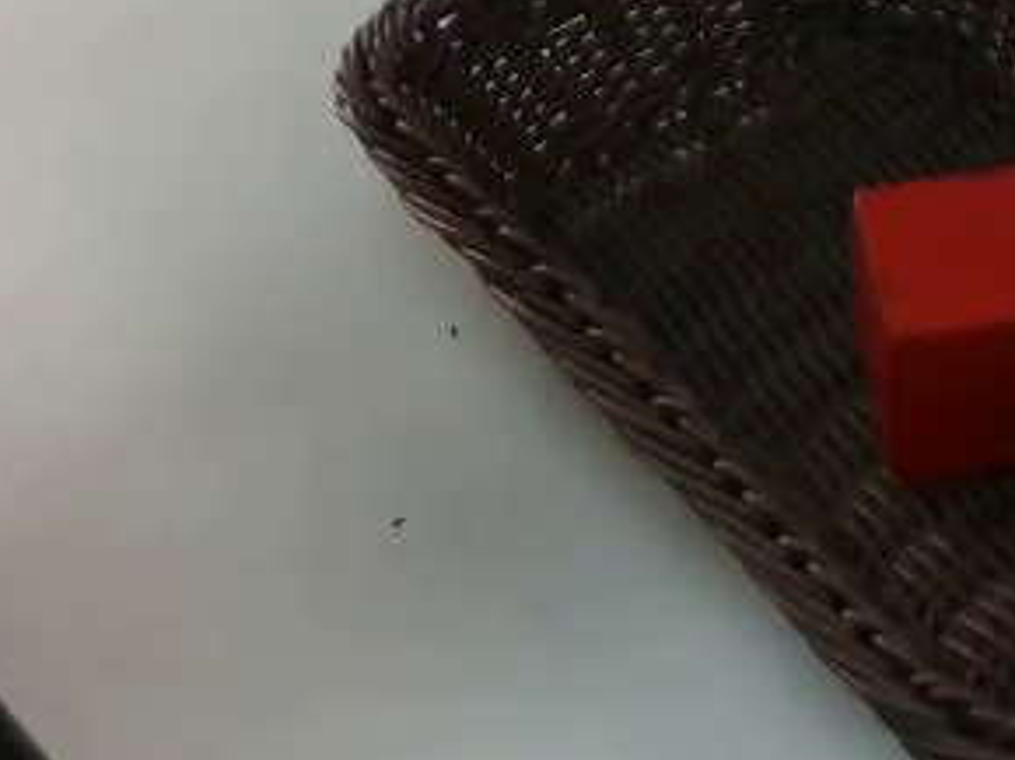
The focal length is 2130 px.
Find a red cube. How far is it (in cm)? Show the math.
Position in the image: (981, 302)
Edge pixels: (962, 177), (1002, 465)
Size in the image = √((1002 − 962)² + (465 − 177)²) = 291 px
Physical size ≈ 6.7 cm
Distance = focal length × physical size ÷ size in the image = 2130 × 6.7 ÷ 291 = 49.0 cm
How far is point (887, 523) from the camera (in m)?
0.491
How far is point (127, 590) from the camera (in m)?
0.508
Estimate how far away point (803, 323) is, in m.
0.537
